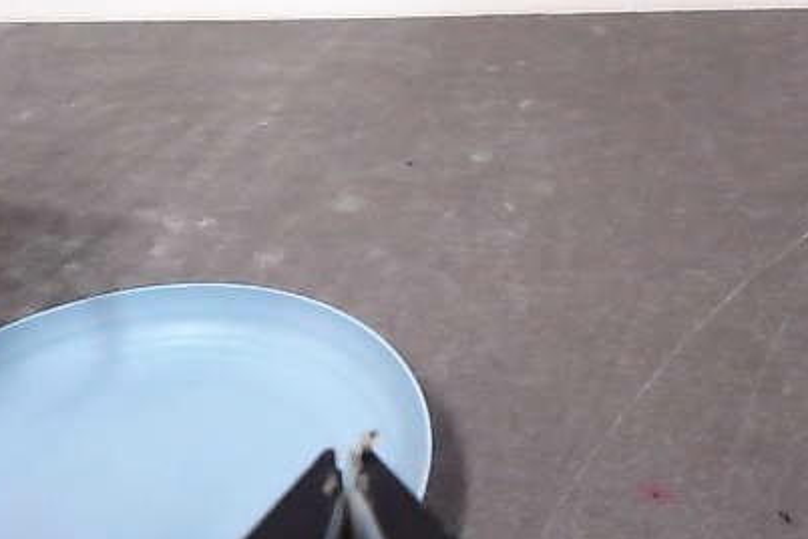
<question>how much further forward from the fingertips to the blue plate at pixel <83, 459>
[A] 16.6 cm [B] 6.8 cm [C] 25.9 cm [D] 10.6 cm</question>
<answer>A</answer>
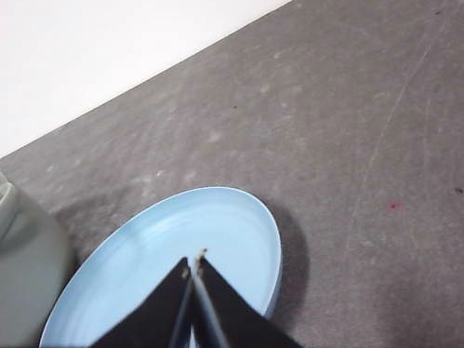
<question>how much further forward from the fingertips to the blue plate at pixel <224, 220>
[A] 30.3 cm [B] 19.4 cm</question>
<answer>B</answer>
